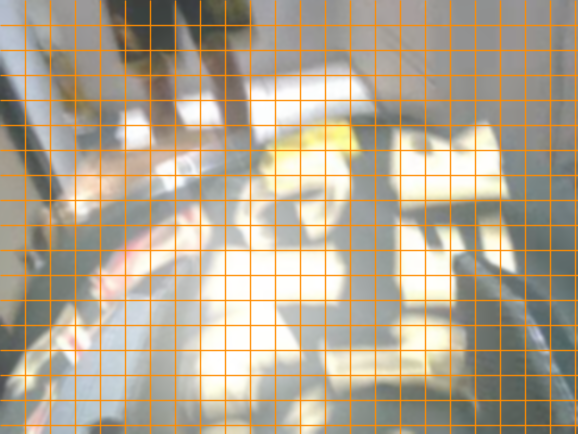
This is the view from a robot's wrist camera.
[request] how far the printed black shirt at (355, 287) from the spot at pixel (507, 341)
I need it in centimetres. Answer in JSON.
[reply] {"answer_cm": 6}
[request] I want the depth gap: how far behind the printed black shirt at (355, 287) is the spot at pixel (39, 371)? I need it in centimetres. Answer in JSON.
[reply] {"answer_cm": 5}
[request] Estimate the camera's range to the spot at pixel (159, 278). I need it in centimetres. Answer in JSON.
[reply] {"answer_cm": 10}
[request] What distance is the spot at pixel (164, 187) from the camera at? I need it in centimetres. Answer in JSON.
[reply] {"answer_cm": 36}
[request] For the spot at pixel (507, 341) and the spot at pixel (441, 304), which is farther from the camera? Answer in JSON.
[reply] {"answer": "spot at pixel (441, 304)"}
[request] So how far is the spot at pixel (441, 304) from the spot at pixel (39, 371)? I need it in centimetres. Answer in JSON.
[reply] {"answer_cm": 15}
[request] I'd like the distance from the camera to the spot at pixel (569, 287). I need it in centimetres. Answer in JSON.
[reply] {"answer_cm": 14}
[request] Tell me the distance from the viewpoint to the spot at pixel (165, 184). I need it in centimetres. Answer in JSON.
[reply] {"answer_cm": 36}
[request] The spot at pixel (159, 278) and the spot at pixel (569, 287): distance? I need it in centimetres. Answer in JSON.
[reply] {"answer_cm": 11}
